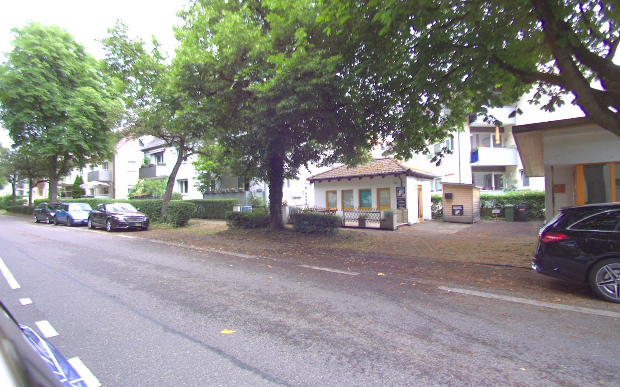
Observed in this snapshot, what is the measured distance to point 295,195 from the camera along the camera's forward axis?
25304 mm

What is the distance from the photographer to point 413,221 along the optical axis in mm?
17418

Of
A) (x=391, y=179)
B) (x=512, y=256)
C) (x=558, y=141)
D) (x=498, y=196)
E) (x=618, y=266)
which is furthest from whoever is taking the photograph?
(x=498, y=196)

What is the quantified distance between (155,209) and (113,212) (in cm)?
234

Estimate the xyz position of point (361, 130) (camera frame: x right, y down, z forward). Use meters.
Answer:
(2.32, -2.51, 13.38)

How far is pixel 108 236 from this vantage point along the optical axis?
45.6 ft

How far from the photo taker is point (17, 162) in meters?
33.7

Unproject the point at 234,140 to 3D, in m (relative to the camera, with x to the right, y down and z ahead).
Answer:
(-3.02, -2.17, 13.87)

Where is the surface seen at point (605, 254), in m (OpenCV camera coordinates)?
(4.29, 0.86, 4.59)

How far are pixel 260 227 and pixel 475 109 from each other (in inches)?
354

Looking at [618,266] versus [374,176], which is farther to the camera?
[374,176]

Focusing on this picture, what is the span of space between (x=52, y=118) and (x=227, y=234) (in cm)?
2324

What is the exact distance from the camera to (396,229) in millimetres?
14628

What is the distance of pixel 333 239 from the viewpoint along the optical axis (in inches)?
435

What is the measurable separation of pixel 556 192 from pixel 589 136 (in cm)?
205

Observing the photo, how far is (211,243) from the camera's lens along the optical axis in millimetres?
11381

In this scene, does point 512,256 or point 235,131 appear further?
point 235,131

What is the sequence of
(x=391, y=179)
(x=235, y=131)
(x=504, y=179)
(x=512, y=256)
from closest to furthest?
(x=512, y=256) < (x=235, y=131) < (x=391, y=179) < (x=504, y=179)

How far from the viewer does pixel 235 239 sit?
41.3 ft

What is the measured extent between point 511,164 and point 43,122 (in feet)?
117

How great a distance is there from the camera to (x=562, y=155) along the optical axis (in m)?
11.3

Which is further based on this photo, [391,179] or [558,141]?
[391,179]

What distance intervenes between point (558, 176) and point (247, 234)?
12260mm
